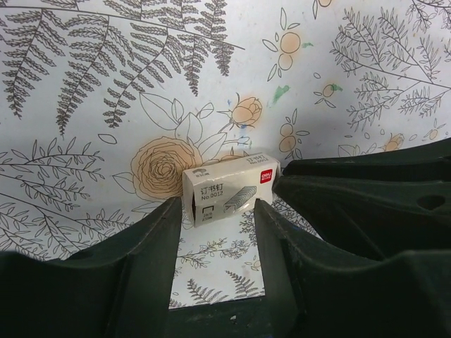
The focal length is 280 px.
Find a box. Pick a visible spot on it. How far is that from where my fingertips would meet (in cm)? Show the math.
Where the fingertips would meet: pixel (217, 205), depth ≈ 14.9 cm
Box: pixel (220, 190), depth ≈ 15.3 cm
Ahead = object depth − fingertip depth = 15.3 − 14.9 = 0.4 cm
Right of the fingertips ≈ 0.1 cm
Down from the fingertips ≈ -0.8 cm
Straight-line distance = √(ahead² + right² + down²) = √(0.4² + 0.1² + (-0.8)²) = 0.9 cm
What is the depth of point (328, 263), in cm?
6.4
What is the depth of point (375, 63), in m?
0.180
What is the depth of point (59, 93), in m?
0.121
